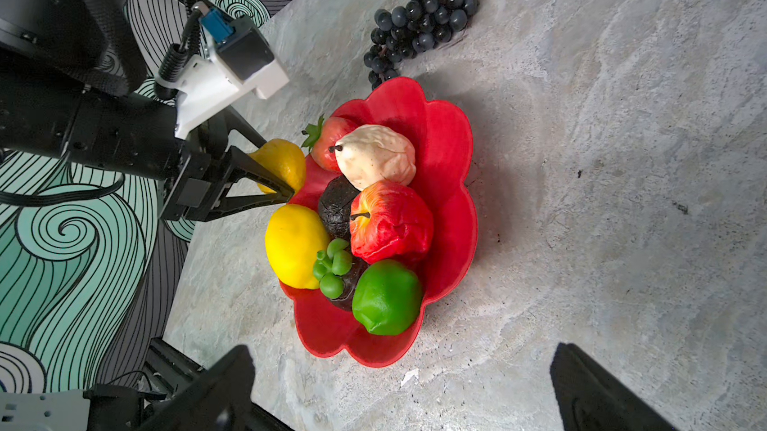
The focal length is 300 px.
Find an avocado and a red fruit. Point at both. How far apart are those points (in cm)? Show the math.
Avocado: pixel (340, 195), depth ≈ 30.7 cm
Red fruit: pixel (324, 132), depth ≈ 32.5 cm
Difference in the image plane ≈ 6.5 cm
Depth difference = 32.5 - 30.7 = 1.8 cm
Distance = √(difference in the image plane² + depth difference²) = √(6.5² + 1.8²) = 6.7 cm
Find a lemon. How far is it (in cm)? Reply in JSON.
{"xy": [297, 235], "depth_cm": 30.1}
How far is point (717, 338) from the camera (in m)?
0.16
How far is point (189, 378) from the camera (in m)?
0.49
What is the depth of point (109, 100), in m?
0.20
